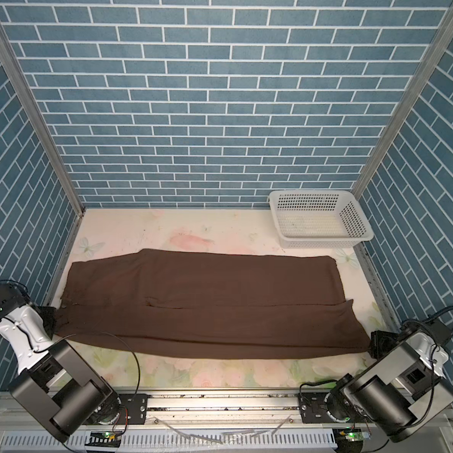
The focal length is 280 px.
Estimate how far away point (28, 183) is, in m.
0.914
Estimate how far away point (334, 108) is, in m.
0.924
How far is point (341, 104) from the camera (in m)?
0.913
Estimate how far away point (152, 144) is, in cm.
103.6
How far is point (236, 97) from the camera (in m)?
0.892
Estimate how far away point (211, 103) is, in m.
0.905
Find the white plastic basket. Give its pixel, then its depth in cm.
(303, 219), 120.0 cm
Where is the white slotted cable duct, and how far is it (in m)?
(129, 440), 0.712 m
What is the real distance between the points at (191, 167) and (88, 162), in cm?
39.7
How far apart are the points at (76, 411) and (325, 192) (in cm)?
111.8
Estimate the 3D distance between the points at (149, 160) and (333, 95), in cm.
66.4
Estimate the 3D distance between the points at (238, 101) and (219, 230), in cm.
49.0
